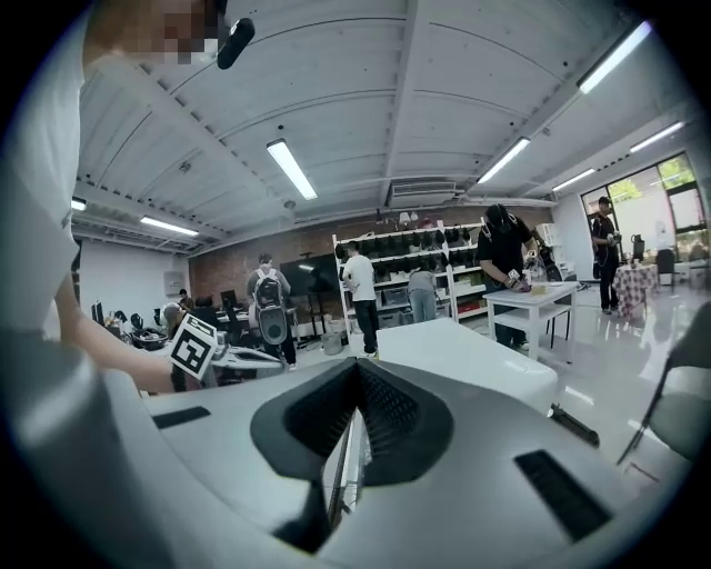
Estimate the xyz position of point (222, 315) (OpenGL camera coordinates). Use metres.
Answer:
(-3.204, -0.897, -3.273)

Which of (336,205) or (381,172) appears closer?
(381,172)

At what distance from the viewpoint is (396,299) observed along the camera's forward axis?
3.02 metres

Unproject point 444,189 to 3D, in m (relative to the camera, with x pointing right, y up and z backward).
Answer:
(1.773, 1.799, -2.986)

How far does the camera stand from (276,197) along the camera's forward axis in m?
2.78

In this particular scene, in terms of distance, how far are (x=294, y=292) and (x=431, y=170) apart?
3794 mm

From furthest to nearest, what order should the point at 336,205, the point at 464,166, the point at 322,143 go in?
1. the point at 336,205
2. the point at 464,166
3. the point at 322,143

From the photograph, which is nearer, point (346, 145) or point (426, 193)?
point (346, 145)

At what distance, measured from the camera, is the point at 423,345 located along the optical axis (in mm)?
403

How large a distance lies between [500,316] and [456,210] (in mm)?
3254

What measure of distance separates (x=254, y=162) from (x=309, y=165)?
83.2 centimetres

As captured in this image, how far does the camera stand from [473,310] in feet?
10.50

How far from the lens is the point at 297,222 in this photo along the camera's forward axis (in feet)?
12.53

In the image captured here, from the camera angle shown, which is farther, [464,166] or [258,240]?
[258,240]

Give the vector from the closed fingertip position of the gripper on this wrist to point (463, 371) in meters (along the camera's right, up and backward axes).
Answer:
(0.196, -0.117, -0.141)

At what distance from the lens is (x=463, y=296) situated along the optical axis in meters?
3.29

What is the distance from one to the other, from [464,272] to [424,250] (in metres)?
1.03

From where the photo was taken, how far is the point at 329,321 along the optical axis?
3625mm

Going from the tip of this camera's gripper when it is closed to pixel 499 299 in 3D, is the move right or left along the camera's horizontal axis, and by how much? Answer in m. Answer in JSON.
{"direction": "right", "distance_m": 1.301}

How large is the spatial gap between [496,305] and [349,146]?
9.034 ft

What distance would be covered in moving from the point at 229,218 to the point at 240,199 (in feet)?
3.12

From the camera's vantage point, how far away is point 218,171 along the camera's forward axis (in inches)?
72.21

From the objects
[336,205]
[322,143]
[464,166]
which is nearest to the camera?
[322,143]

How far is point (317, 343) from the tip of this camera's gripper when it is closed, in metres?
3.61

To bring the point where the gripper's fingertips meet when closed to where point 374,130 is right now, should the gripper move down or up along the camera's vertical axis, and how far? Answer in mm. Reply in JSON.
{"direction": "up", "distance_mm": 1977}

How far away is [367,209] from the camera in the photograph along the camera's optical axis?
3.69 meters

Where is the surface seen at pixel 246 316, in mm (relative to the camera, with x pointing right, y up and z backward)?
(-2475, -861, -3240)
